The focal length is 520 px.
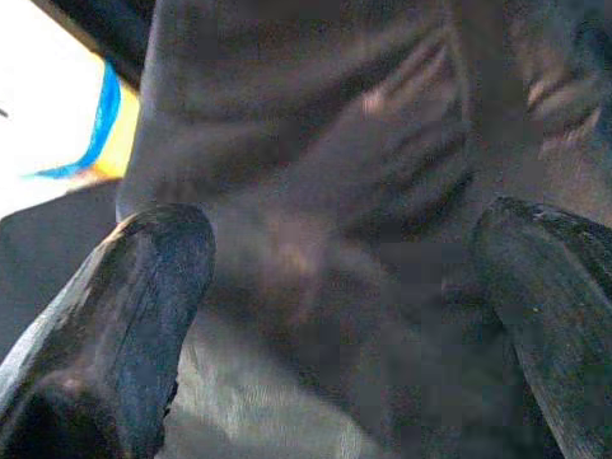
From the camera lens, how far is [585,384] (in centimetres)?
6.9

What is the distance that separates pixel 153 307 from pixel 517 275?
0.184ft

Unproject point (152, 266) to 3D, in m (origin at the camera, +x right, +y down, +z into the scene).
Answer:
(-0.021, 0.005, 0.072)

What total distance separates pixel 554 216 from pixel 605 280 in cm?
1.8

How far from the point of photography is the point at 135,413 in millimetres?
64

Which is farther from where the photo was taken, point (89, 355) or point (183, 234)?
point (183, 234)

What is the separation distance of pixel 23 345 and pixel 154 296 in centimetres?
1.7

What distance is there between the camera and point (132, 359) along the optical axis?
0.065m

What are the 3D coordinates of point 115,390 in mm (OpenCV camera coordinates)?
(-22, 18, 60)

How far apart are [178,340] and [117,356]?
19 mm

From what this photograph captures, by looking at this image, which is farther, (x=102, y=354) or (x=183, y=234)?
(x=183, y=234)

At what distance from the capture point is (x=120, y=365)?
0.204 ft

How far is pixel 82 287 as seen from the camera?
0.230 feet

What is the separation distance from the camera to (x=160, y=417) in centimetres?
7.7

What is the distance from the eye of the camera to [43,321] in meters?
0.068

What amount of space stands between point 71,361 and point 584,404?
0.210ft

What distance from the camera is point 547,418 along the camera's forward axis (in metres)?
0.086

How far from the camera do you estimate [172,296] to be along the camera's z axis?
0.252 feet

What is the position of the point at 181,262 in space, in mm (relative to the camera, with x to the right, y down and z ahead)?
(-19, 5, 82)
